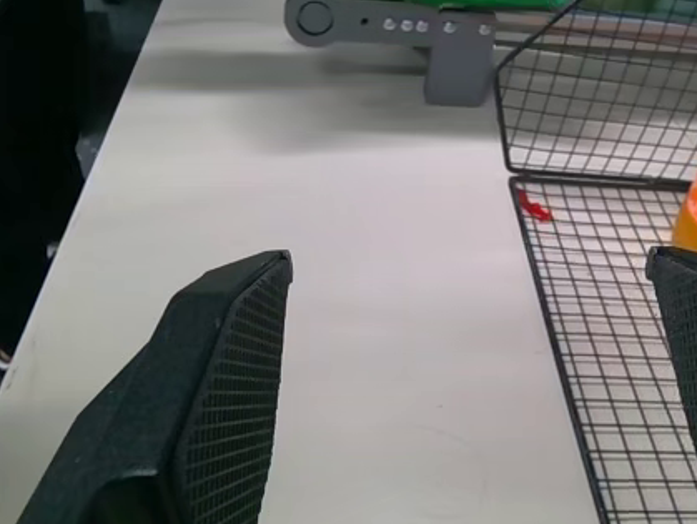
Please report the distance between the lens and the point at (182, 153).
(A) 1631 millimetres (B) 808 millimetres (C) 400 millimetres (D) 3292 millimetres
C
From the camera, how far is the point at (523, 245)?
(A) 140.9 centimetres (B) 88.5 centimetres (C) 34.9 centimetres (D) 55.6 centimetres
C
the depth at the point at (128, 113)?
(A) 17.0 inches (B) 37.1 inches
A
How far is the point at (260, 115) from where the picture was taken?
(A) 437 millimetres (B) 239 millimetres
A
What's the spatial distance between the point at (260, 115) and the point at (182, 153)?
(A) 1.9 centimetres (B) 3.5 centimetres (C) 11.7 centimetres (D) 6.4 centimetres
D
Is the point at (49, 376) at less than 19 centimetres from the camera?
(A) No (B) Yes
A
